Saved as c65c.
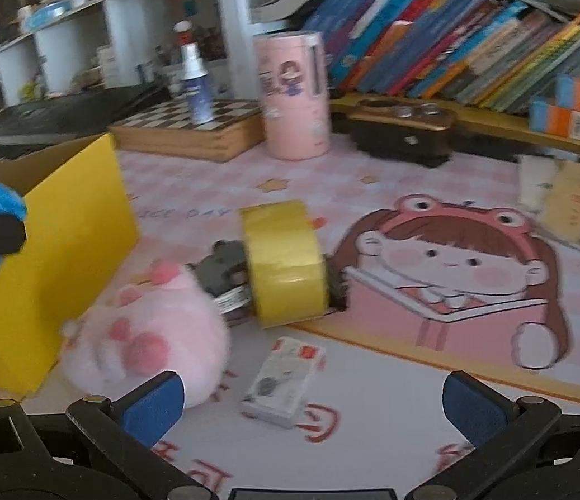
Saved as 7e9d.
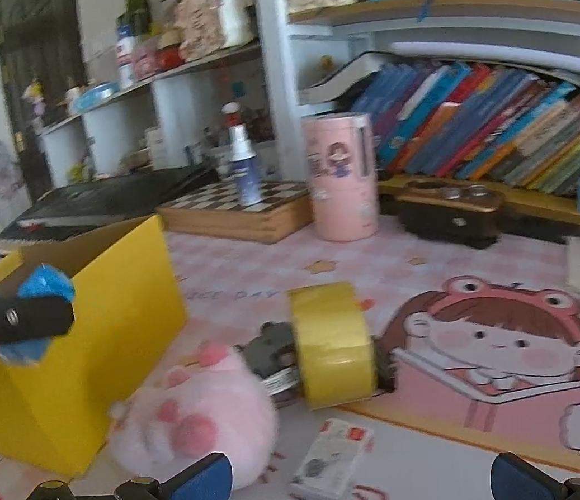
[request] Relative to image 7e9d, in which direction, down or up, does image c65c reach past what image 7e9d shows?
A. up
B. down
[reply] B
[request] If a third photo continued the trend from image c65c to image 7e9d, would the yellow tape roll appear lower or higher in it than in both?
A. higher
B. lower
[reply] B
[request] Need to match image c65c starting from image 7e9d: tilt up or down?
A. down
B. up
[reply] A
